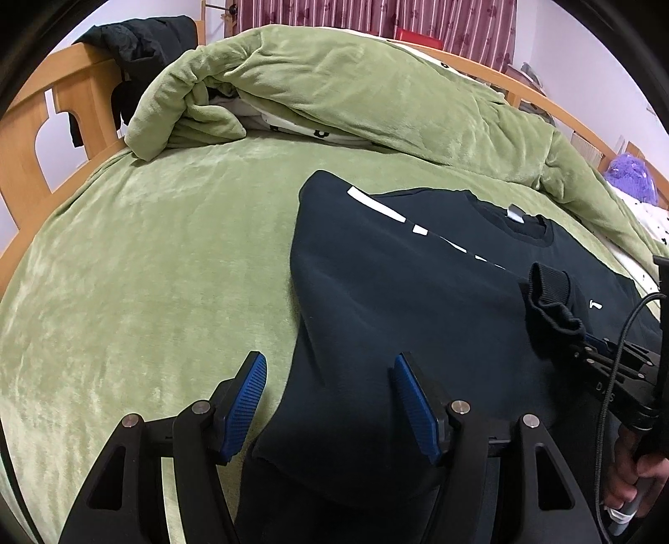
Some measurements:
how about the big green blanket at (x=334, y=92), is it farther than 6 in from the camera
yes
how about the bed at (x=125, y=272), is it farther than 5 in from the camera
yes
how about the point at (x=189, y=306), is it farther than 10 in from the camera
no
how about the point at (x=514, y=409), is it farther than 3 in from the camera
yes
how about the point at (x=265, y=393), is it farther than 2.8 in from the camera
yes
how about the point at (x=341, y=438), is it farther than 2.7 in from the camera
yes
